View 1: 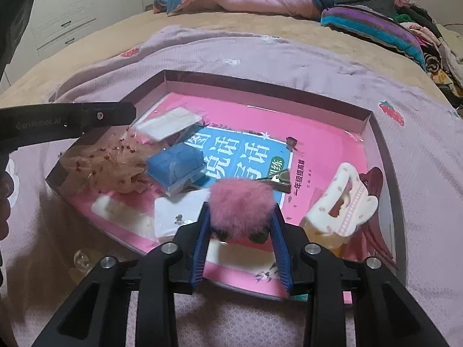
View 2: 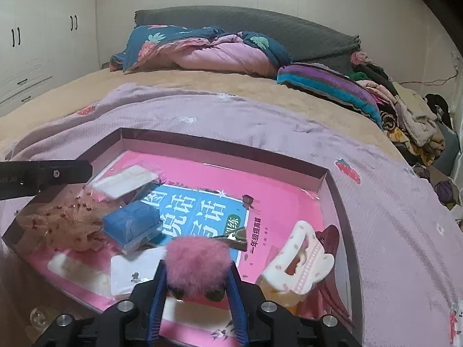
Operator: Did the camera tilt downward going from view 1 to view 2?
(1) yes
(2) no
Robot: 2
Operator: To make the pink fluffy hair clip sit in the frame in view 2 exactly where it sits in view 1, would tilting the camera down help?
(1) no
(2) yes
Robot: 2
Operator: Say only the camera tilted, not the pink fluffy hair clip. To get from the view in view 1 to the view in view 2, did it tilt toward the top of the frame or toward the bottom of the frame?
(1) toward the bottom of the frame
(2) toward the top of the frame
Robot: 2
